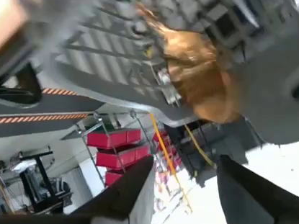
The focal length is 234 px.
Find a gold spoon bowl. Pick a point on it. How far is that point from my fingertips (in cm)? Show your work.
Where the fingertips would meet: pixel (182, 163), depth ≈ 10.9 cm
Gold spoon bowl: pixel (200, 79), depth ≈ 15.3 cm
Ahead = object depth − fingertip depth = 15.3 − 10.9 = 4.4 cm
Right of the fingertips ≈ 1.6 cm
Down from the fingertips ≈ -4.8 cm
Straight-line distance = √(ahead² + right² + down²) = √(4.4² + 1.6² + (-4.8)²) = 6.7 cm
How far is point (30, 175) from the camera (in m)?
3.516
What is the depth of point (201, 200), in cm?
365.2
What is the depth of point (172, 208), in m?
3.760
